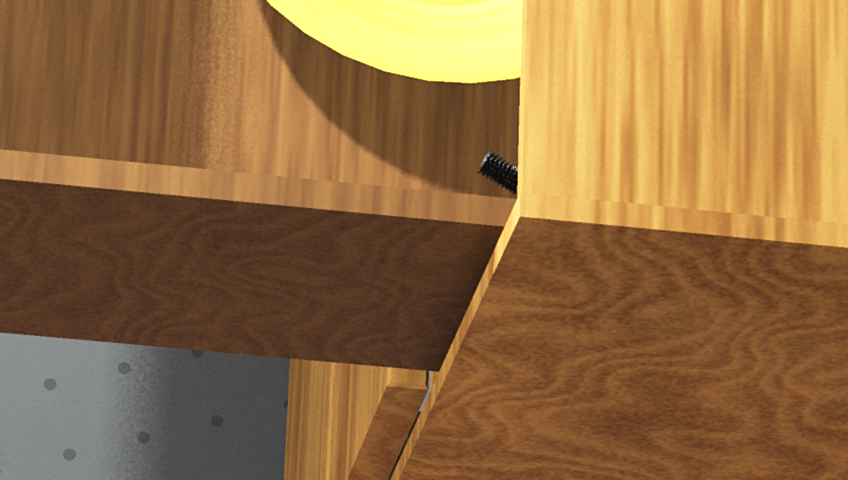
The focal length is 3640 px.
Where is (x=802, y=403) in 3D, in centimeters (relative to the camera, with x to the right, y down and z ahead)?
(10.4, 4.5, 100.3)

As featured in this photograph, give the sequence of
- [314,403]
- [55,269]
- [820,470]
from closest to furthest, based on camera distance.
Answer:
[55,269], [820,470], [314,403]

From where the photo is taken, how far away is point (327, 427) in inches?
45.99

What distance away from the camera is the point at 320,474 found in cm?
117.6

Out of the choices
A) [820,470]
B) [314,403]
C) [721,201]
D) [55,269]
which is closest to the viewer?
[721,201]

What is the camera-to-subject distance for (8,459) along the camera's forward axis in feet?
4.222

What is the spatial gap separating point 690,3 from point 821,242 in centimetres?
7.1

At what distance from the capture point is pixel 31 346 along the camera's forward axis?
4.281ft

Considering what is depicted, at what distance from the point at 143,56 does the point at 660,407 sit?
0.589 ft

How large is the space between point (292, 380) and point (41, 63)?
28.3 centimetres

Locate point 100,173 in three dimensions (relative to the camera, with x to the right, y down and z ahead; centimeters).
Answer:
(-8.1, -1.7, 91.6)

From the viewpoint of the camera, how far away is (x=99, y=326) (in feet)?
3.280

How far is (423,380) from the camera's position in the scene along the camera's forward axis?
1.030 meters

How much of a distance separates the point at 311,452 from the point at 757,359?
0.269 metres

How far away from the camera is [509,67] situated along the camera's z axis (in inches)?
40.90

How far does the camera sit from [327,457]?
3.815ft

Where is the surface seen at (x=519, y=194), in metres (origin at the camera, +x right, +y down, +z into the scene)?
(0.024, -0.011, 0.897)

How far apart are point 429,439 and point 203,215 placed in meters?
0.141

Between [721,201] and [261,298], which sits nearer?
[721,201]

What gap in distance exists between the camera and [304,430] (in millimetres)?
1238

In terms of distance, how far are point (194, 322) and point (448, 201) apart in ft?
0.332

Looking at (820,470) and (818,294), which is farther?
(820,470)

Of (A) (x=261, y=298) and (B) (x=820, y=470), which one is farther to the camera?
(B) (x=820, y=470)
